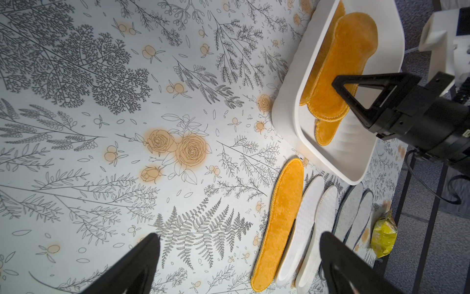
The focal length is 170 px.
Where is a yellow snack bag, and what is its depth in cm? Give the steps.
Pixel: (385, 230)
Edge pixels: (379, 257), (389, 210)
Span in pixels = sqrt((389 - 379)**2 + (257 - 210)**2) = 48 px
Actual span ~ 14.7 cm
Depth = focal length * actual span / span in pixels = 170 * 14.7 / 48 = 52.1 cm
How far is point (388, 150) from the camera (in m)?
0.556
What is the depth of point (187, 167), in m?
0.224
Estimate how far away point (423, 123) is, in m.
0.173
